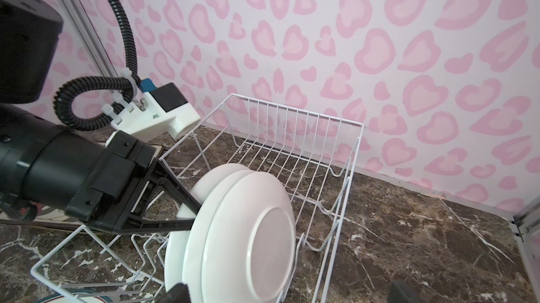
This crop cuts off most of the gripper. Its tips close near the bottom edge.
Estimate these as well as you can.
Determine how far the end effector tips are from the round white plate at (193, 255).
Around 14.1 cm, I'd say.
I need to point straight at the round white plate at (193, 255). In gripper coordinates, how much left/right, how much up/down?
It's 9.0 cm left and 6.8 cm down in the gripper's frame.
